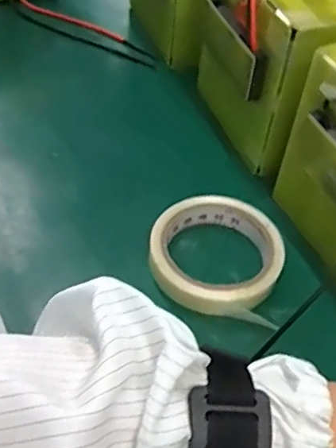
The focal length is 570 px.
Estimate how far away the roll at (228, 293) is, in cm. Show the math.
Opposite edges: (148, 262), (285, 262)
Actual span ≈ 10.4 cm
Apparent span = 285 - 148 = 137 px
Depth = focal length · actual span / apparent span = 570 · 10.4 / 137 = 43.3 cm
